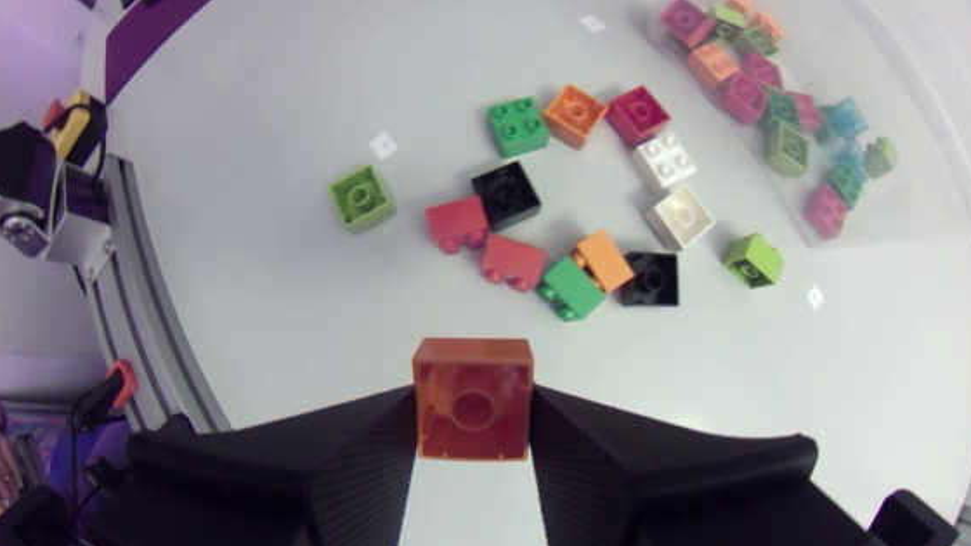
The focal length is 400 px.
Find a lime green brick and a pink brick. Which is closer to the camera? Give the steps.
Lime green brick: pixel (361, 200), depth ~ 24.2 cm
Pink brick: pixel (742, 99), depth ~ 20.8 cm
Depths: 20.8 < 24.2
Closer: pink brick
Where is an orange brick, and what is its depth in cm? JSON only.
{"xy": [576, 111], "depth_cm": 23.5}
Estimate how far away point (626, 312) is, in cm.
23.5
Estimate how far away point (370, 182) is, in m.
0.25
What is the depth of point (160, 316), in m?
0.24
